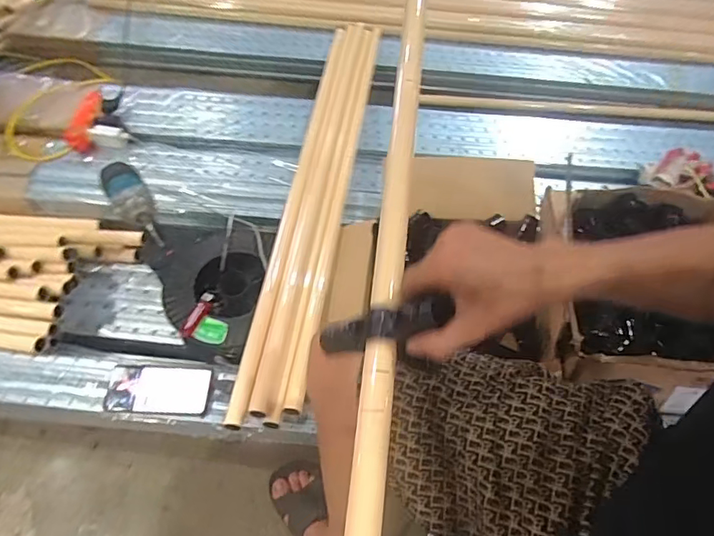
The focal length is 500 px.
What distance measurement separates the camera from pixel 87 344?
958mm

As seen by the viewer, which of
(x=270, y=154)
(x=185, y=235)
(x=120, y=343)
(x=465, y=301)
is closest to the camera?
(x=465, y=301)

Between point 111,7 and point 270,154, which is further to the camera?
point 111,7

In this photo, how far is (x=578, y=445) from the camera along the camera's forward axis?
0.46 m

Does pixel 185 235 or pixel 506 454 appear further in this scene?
pixel 185 235

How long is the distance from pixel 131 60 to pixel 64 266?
0.78m

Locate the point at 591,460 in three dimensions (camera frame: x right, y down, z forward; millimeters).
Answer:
(213, 174, 441)

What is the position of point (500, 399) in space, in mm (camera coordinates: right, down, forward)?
(143, 130, 490)

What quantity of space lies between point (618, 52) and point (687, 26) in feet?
1.03

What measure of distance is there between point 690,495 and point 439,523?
0.23 metres

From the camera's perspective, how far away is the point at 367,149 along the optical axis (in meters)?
1.22

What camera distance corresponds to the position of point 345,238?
1.01m

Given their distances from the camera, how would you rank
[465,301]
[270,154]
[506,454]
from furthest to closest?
[270,154] > [506,454] > [465,301]

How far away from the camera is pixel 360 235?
98.0 cm

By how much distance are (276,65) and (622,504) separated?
1350 millimetres

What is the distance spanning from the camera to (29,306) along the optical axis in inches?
35.49

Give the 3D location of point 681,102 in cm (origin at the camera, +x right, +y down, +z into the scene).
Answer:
(95.3, -48.6, 140.9)

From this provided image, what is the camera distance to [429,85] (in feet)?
4.67

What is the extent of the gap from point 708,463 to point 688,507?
0.04m

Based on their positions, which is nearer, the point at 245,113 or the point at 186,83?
the point at 245,113

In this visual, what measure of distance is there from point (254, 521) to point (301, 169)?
0.72 meters

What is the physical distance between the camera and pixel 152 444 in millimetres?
949

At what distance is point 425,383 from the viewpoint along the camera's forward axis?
1.659 feet
